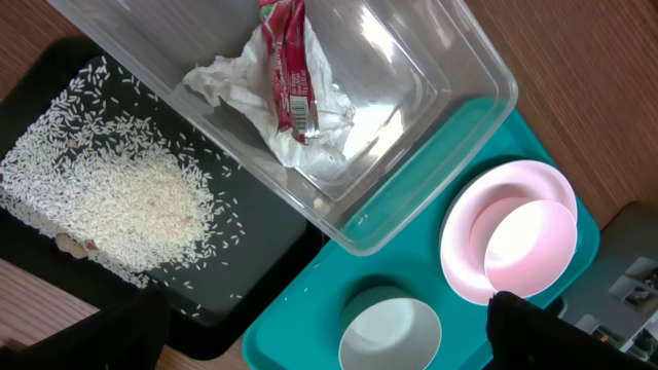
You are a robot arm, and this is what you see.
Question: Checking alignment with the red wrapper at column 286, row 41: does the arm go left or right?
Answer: left

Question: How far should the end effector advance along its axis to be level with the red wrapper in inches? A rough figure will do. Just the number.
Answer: 9

